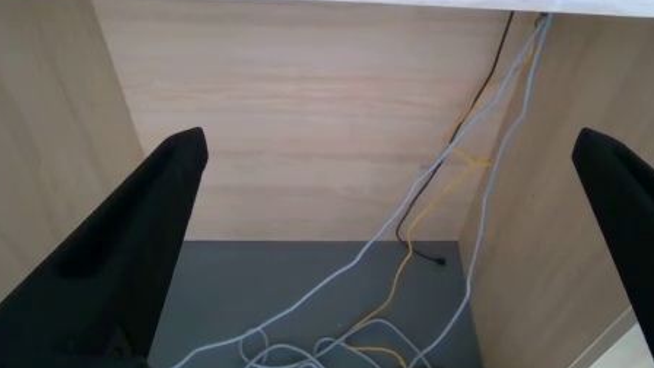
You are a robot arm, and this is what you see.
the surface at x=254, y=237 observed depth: 48.7 inches
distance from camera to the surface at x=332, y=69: 33.6 inches
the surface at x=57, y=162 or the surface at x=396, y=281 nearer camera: the surface at x=57, y=162
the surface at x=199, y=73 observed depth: 34.0 inches
